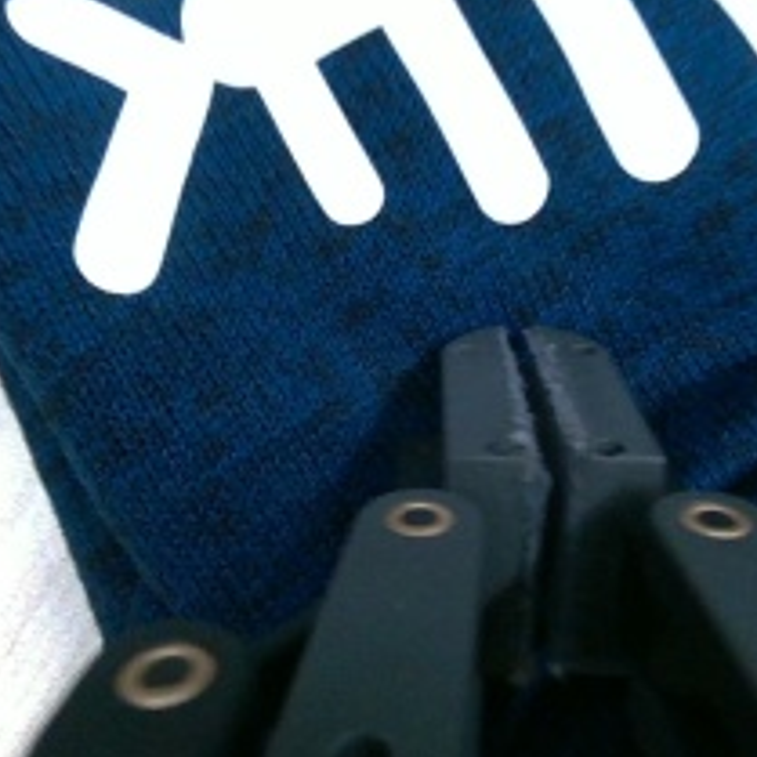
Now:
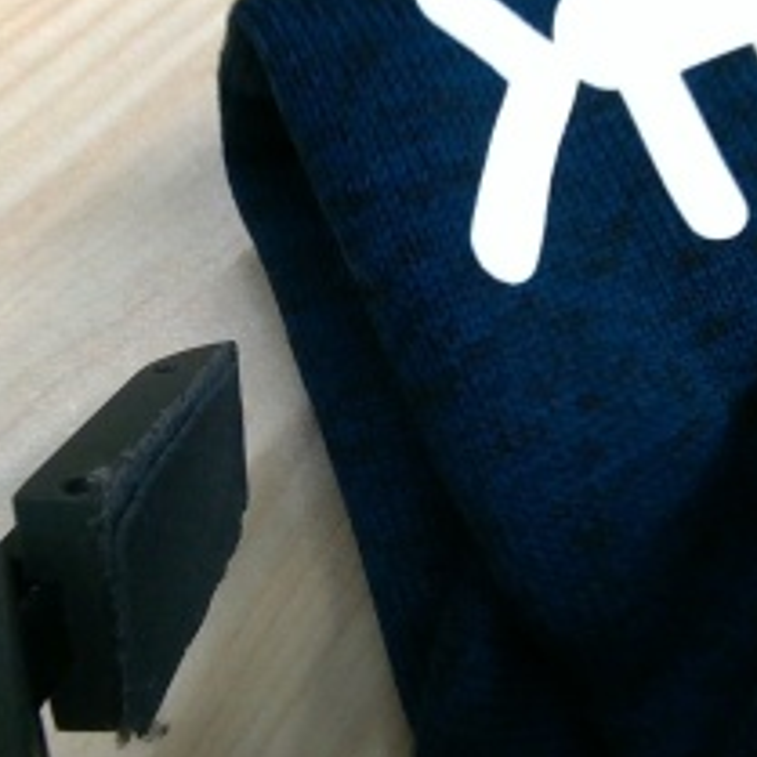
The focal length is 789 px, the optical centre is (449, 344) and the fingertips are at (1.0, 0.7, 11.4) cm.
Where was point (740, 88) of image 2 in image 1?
[371, 71]
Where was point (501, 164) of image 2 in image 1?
[113, 176]
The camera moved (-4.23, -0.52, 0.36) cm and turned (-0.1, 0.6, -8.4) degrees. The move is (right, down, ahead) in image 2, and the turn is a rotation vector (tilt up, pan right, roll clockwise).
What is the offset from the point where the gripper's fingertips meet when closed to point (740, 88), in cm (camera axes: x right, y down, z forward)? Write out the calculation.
In image 1: (371, 71)
Lens distortion: small
Corrected for the turn = (371, 71) rotated by (0.1, -0.6, 8.4) degrees = (404, 60)
Disparity in x = 404 - 740 = -336 px
Pixels from centre = 404 - 449 = -45 px
Depth = (focal length * move right - pixels from centre * move ahead) / disparity = (789 * (-4.23) - (-45) * 0.36) / (-336) = (-3337.47 - (-16.2)) / (-336) = -3321.27 / (-336) = 9.9 cm
Right of the camera = (x - centre x) * depth / focal length = (740 - 449) * 9.9 / 789 = 3.7 cm
Down from the camera = (y - centre y) * depth / focal length = (88 - 344) * 9.9 / 789 = -3.2 cm
From the fingertips = (right, down, depth) - fingertips = (3.7, -3.2, 9.9) - (1.0, 0.7, 11.4) = (2.7, -3.9, -1.5) cm
Would closing now pinch that exact spot? no
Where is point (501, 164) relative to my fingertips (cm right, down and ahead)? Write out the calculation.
In image 1: (113, 176)
Lens distortion: small
Corrected for the turn = (113, 176) rotated by (0.1, -0.6, 8.4) degrees = (132, 126)
Disparity in x = 132 - 501 = -369 px
Pixels from centre = 132 - 449 = -317 px
Depth = (focal length * move right - pixels from centre * move ahead) / disparity = (789 * (-4.23) - (-317) * 0.36) / (-369) = (-3337.47 - (-114.12)) / (-369) = -3223.35 / (-369) = 8.7 cm
Right of the camera = (x - centre x) * depth / focal length = (501 - 449) * 8.7 / 789 = 0.6 cm
Down from the camera = (y - centre y) * depth / focal length = (164 - 344) * 8.7 / 789 = -2.0 cm
From the fingertips = (right, down, depth) - fingertips = (0.6, -2.0, 8.7) - (1.0, 0.7, 11.4) = (-0.4, -2.7, -2.7) cm
Would closing now pinch that exact spot? no
